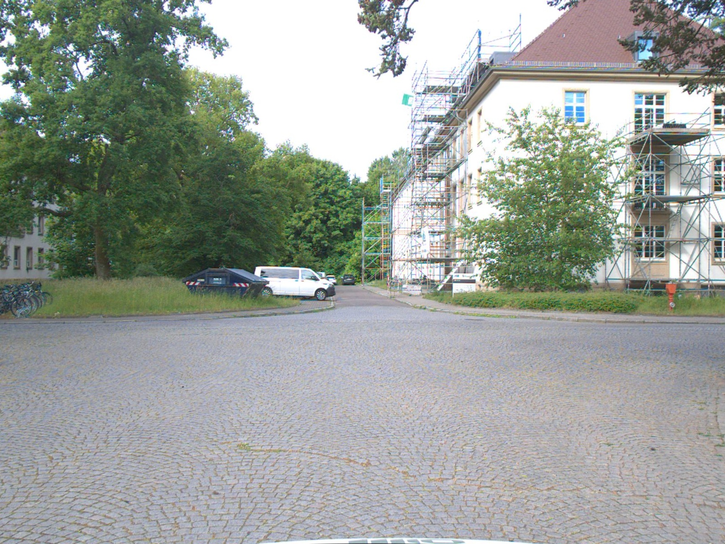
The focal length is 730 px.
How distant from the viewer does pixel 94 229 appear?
48.1 m

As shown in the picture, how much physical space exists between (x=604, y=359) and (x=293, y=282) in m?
33.3

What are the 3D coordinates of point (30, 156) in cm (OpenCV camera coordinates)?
(-1998, -664, 4414)

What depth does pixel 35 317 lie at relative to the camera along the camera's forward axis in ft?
85.0

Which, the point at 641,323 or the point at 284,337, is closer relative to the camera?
the point at 284,337

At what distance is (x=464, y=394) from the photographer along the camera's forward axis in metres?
9.34

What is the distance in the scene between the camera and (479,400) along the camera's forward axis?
28.9 ft

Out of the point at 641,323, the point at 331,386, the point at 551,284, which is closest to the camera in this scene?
the point at 331,386

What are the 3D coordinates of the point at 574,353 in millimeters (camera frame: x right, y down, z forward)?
(4200, 1539, 14465)

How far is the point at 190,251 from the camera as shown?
6221cm

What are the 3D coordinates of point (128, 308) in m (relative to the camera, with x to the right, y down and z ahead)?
(-8.83, 1.31, 27.69)

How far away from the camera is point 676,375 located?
11666 millimetres

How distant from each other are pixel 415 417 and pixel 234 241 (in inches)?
2178

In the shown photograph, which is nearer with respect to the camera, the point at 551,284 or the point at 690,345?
the point at 690,345

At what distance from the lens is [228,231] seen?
5846 cm

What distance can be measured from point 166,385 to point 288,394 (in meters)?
1.89

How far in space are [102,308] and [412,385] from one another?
792 inches

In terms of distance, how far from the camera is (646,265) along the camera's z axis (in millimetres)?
40086

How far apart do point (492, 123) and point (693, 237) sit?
12.6 meters

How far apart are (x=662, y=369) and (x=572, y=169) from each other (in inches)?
852

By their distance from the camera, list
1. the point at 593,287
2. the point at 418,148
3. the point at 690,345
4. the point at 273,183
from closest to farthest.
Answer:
the point at 690,345 < the point at 593,287 < the point at 418,148 < the point at 273,183

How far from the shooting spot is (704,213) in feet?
132

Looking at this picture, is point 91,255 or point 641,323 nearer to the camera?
point 641,323
